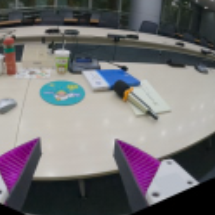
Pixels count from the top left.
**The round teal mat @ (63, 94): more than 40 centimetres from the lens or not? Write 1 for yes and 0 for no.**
1

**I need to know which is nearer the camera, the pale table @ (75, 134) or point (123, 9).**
The pale table @ (75, 134)

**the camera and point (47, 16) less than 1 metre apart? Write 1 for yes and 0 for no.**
0

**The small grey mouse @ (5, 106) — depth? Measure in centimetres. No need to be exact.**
51 centimetres

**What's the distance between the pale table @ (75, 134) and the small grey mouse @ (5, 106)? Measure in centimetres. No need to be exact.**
30 centimetres

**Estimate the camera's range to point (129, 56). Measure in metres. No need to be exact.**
3.83 metres

